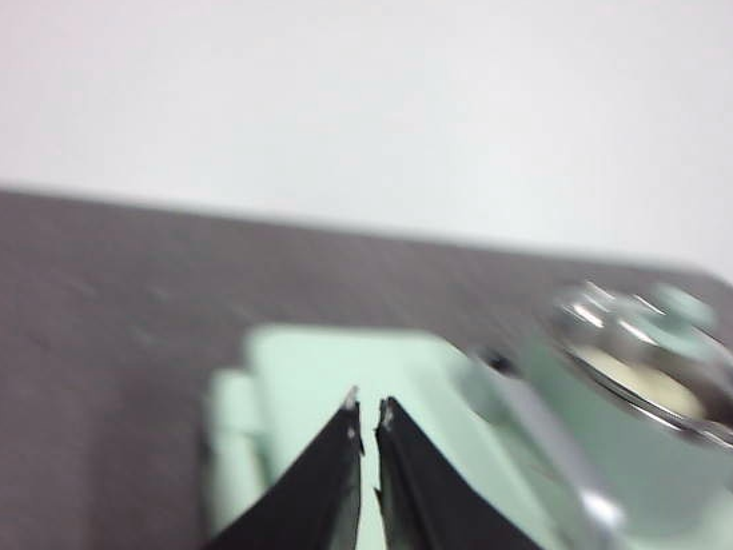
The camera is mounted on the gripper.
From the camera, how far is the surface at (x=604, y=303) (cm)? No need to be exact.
approximately 46cm
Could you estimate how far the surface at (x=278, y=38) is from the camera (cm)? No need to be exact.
approximately 70cm
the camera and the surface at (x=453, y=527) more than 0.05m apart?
yes
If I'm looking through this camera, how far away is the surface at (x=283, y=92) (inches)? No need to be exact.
approximately 29in
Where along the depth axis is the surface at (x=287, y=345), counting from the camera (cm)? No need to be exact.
approximately 40cm
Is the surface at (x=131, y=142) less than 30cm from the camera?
no
